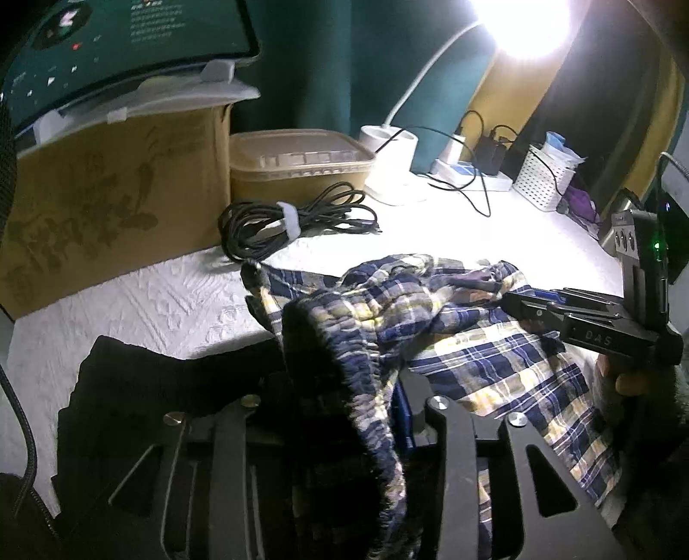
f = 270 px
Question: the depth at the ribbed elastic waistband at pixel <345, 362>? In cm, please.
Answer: 7.5 centimetres

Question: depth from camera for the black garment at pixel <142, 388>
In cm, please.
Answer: 9.8 centimetres

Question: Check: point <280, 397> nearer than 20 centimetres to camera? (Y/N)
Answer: Y

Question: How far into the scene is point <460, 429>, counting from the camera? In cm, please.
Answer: 6.5 centimetres

